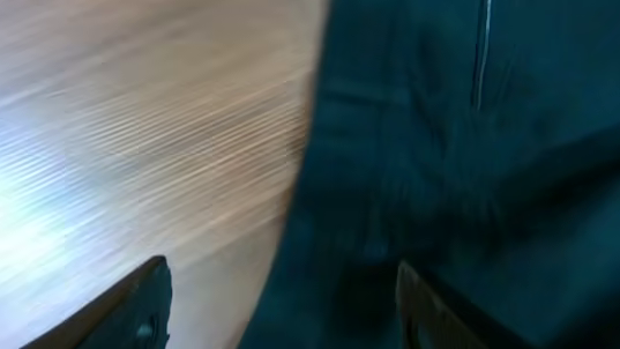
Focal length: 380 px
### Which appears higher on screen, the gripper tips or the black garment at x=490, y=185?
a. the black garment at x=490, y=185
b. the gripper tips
a. the black garment at x=490, y=185

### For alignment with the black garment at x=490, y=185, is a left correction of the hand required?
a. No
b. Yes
a. No

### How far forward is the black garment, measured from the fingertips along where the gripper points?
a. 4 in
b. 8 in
a. 4 in

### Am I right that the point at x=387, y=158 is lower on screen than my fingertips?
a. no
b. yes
a. no

